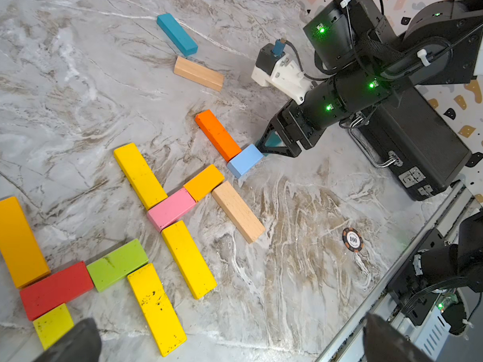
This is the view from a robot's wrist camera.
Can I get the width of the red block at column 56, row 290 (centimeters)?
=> It's about 2.9 cm across.
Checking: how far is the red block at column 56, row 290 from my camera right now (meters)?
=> 0.270 m or so.
